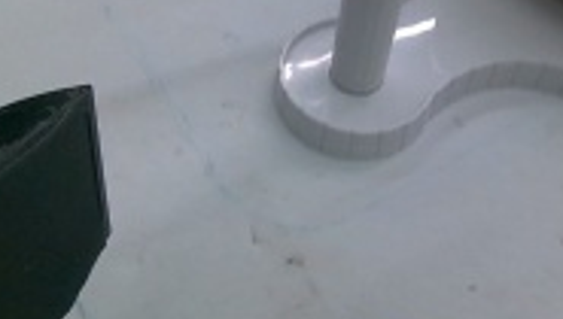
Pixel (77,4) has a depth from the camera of 11 inches.
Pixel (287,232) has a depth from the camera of 9 inches.
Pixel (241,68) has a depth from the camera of 10 inches.
